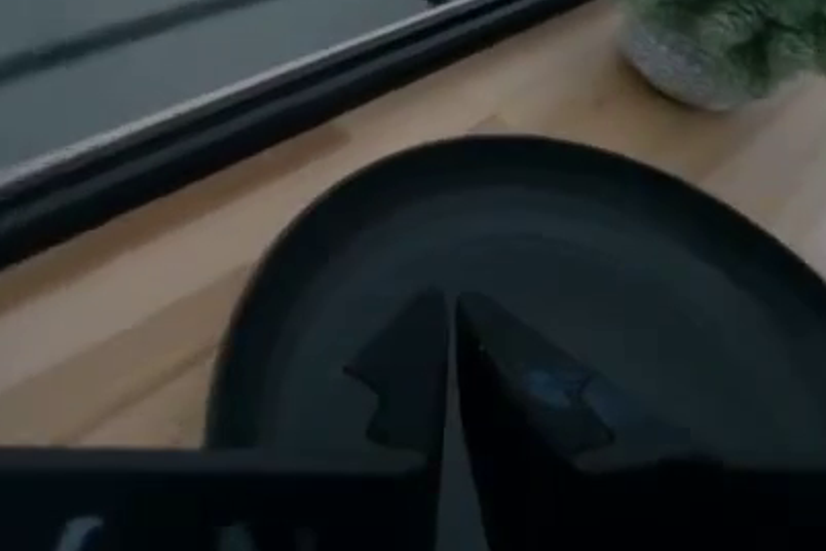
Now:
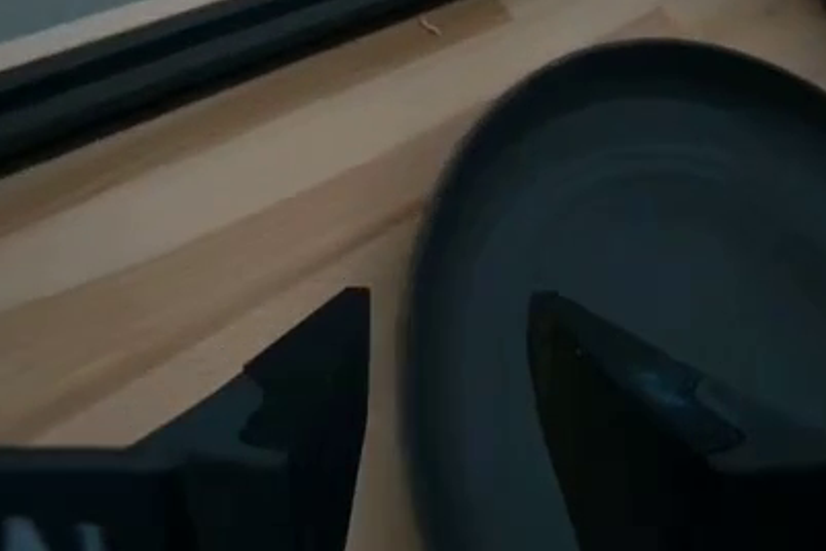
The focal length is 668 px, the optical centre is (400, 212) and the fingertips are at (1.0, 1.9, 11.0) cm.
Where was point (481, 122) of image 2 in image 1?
[290, 226]
